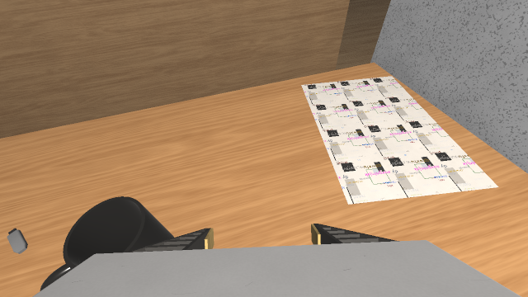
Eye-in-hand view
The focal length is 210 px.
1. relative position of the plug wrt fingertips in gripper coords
30.8 centimeters left, 6.1 centimeters down, 12.5 centimeters forward
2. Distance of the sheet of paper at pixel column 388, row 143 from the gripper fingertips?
30.1 centimeters
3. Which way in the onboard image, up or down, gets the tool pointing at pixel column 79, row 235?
down
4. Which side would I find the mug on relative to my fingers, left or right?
left
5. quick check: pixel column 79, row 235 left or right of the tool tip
left
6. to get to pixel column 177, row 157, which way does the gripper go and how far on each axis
13.9 centimeters left, 3.7 centimeters up, 21.3 centimeters forward
